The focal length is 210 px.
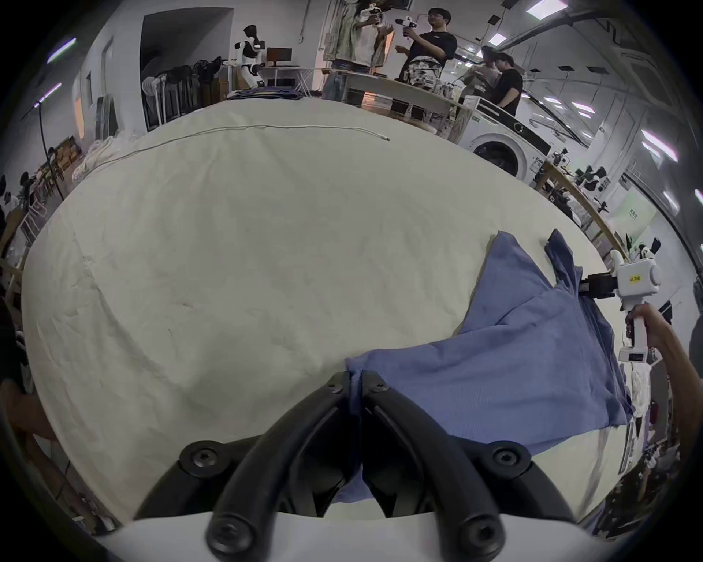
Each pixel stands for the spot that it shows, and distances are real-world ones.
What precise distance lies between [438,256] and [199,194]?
292mm

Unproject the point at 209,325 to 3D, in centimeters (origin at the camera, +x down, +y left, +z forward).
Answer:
(3.3, 10.6, 13.0)

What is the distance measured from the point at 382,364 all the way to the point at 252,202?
0.20m

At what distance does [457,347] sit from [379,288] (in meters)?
0.08

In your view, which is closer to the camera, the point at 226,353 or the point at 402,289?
the point at 226,353

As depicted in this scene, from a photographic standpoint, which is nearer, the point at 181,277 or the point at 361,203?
the point at 181,277

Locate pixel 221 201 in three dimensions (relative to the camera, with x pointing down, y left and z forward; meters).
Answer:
(-0.090, 0.146, 0.195)

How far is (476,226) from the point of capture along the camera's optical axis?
0.28 metres

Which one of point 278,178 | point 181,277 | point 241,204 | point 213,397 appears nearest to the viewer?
point 213,397

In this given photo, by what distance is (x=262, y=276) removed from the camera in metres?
0.16

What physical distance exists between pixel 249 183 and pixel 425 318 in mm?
248

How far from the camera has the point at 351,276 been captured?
0.586 ft

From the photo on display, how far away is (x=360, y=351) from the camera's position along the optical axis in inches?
5.76

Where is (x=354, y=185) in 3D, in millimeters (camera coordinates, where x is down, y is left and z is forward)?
(-126, -4, 256)

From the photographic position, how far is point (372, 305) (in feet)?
0.55

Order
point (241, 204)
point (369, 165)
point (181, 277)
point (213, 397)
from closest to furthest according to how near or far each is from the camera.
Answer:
point (213, 397) < point (181, 277) < point (241, 204) < point (369, 165)

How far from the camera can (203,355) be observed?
0.12m

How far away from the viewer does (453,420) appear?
0.390 feet

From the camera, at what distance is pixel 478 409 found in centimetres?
12.5

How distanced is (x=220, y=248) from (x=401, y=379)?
0.605 ft

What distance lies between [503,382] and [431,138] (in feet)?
2.43

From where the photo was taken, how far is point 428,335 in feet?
0.54

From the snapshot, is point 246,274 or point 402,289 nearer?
point 246,274
